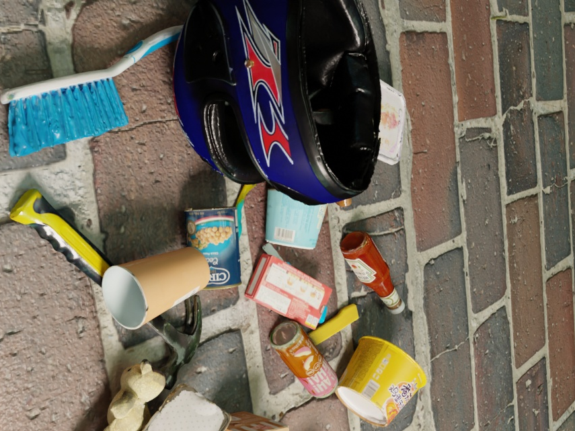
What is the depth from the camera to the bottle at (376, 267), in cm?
115.6
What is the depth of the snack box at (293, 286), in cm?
99.2
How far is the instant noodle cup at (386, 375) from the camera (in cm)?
110.8
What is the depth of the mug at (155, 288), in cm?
75.8
